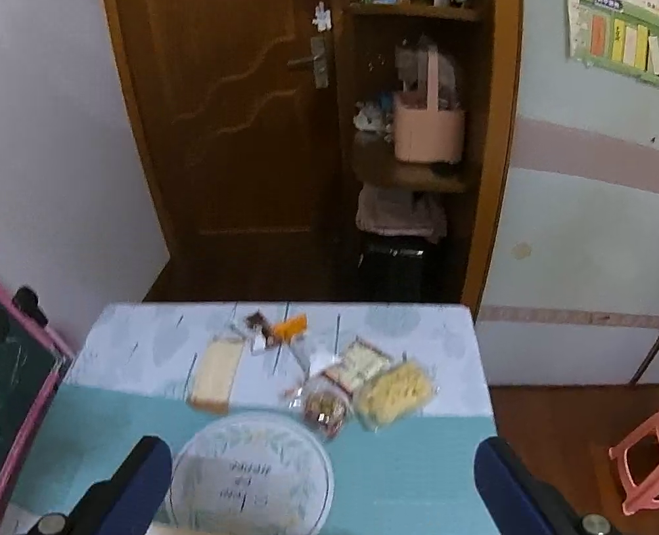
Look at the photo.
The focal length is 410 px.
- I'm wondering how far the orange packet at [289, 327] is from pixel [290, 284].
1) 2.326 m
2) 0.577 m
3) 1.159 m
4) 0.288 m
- 3
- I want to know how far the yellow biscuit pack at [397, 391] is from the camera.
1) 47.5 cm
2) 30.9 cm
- 1
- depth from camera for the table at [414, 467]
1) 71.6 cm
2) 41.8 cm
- 2
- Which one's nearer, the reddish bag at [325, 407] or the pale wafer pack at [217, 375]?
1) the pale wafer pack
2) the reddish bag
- 2
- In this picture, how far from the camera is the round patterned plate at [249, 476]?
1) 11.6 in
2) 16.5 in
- 2
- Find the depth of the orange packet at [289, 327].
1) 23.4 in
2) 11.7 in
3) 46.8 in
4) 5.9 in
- 1
